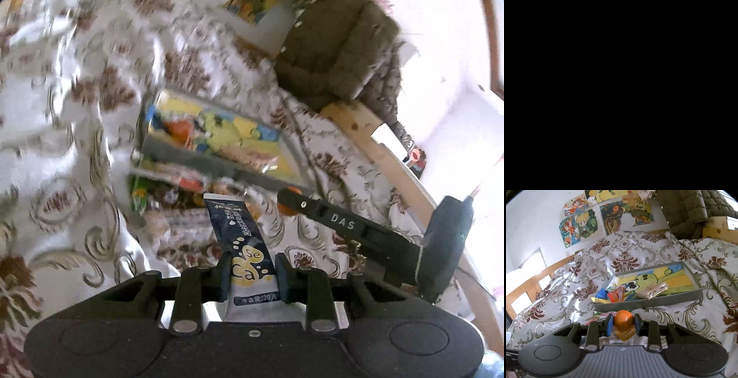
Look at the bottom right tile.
How far from the camera would you say the orange ball @ [623, 319] is? No need to be exact.
=> 5 inches
How far from the orange ball @ [623, 319] is the tray @ [651, 304]? No need to be exact.
=> 7 inches
From the camera, how far is the tray @ [651, 304]? No need to be exact.
=> 11 inches
Let me check the distance from point [675, 288] to point [572, 247]. No need to be exact.
=> 48 inches
In this picture, how far from the camera is point [572, 247]? No need to be exact.
=> 44 inches
Say the depth of point [643, 235]. No need to be exact.
=> 27 inches
